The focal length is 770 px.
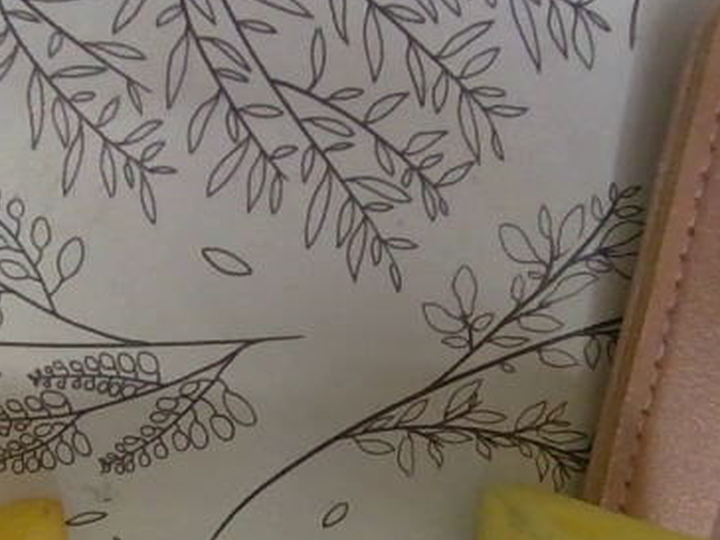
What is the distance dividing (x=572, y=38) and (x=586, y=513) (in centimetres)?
5.0

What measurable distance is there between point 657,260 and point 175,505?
0.202 feet

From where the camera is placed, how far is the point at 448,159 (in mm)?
85

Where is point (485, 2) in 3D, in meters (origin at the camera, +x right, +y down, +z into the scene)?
(0.013, -0.028, 0.082)

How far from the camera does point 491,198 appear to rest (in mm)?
87

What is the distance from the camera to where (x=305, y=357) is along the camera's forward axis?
8.9 centimetres

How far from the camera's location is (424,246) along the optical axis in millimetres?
87

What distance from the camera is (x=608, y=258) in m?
0.090

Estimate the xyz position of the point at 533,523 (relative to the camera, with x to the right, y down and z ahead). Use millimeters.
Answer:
(17, 26, 82)

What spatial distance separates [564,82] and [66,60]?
0.174 ft

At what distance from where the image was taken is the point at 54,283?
0.273 ft

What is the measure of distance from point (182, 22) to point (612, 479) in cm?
7.0

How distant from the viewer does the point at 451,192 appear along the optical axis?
0.086 m

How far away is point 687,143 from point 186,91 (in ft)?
0.173

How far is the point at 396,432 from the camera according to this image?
93 mm

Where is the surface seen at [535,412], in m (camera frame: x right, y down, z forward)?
(0.020, 0.017, 0.094)

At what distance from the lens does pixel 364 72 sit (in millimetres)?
82
